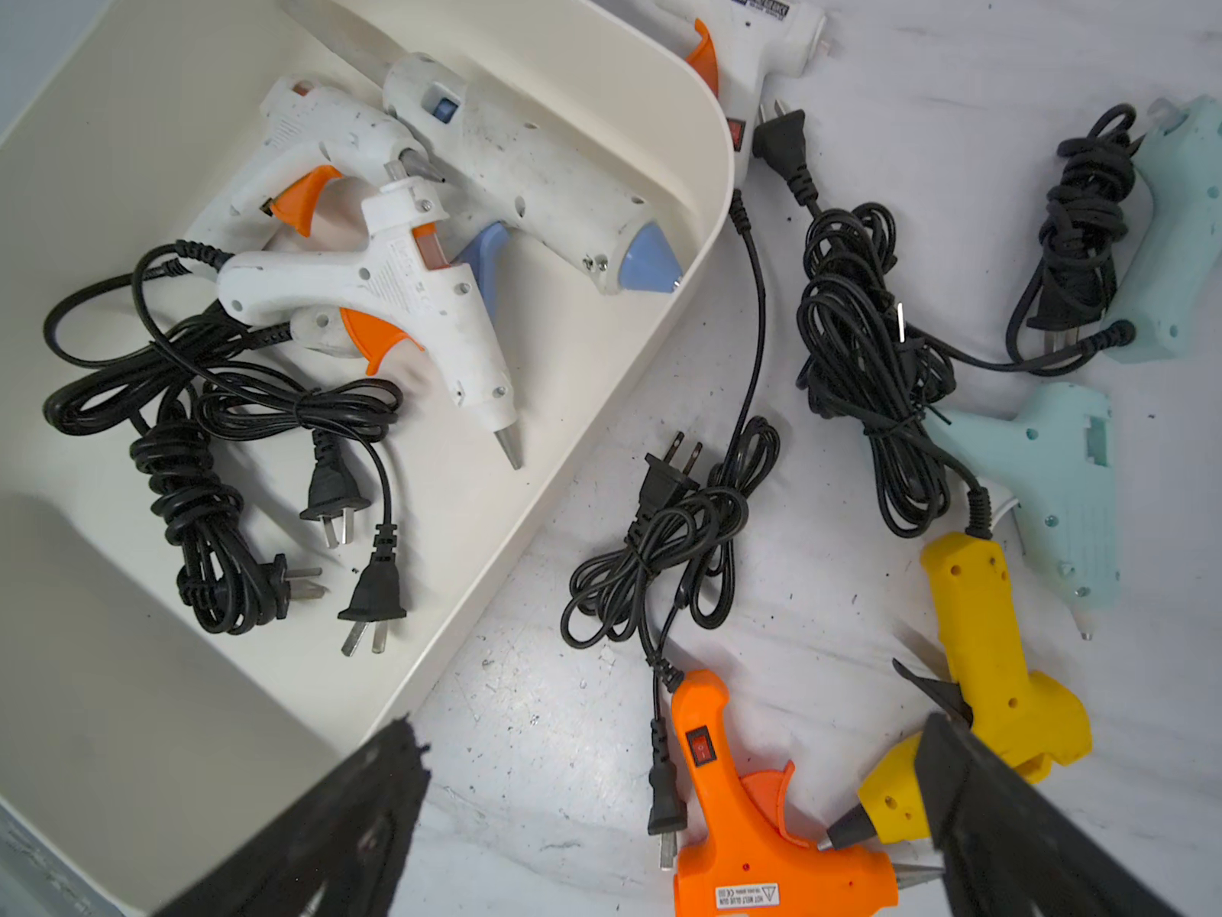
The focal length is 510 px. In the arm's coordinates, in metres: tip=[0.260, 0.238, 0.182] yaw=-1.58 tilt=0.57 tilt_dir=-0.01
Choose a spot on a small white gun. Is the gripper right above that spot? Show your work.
Small white gun: pixel (748, 40)
Where the gripper would land: (679, 610)
Error right in the image ≈ 0.034 m
Error up in the image ≈ 0.274 m
Image right, in the arm's axes = (cos(yaw), sin(yaw)) = (cos(-1.58), sin(-1.58)) = (-0.009, -1.000)
Image up, in the arm's axes = (-sin(yaw), cos(yaw)) = (1.000, -0.009)
Move = error right × image right + error up × image up = 0.034 × (-0.009, -1.000) + 0.274 × (1.000, -0.009) = (0.274, -0.036) m
Goal = tip + move = (0.260, 0.238) + (0.274, -0.036) = (0.534, 0.202) m
Distance to move = √(0.274² + (-0.036)²) = 0.276 m
Lined up (within 0.02 m)? 0.276 ≥ 0.02, so no
